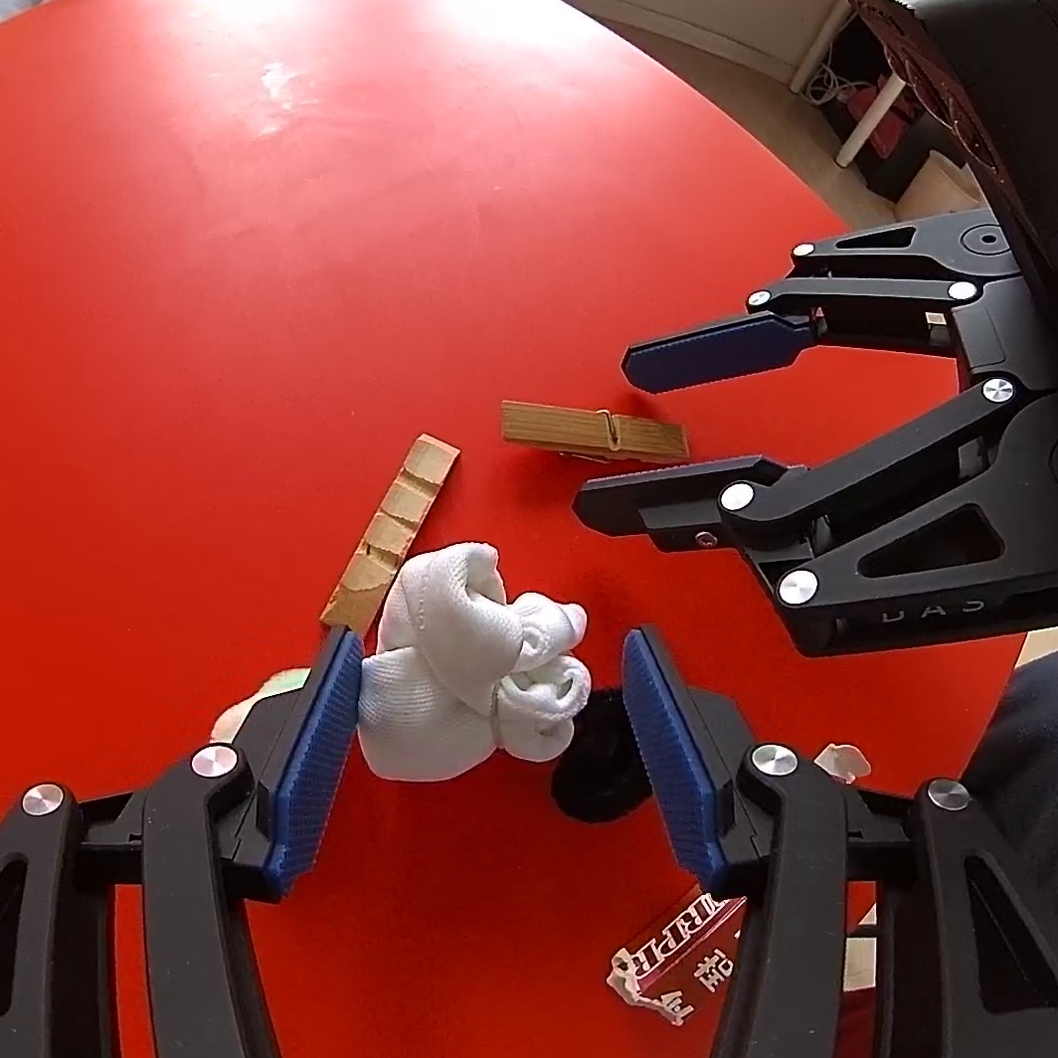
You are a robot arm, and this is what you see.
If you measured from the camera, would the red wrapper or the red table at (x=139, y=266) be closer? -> red wrapper
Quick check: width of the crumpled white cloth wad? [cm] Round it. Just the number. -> 4
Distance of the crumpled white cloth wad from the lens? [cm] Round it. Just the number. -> 10
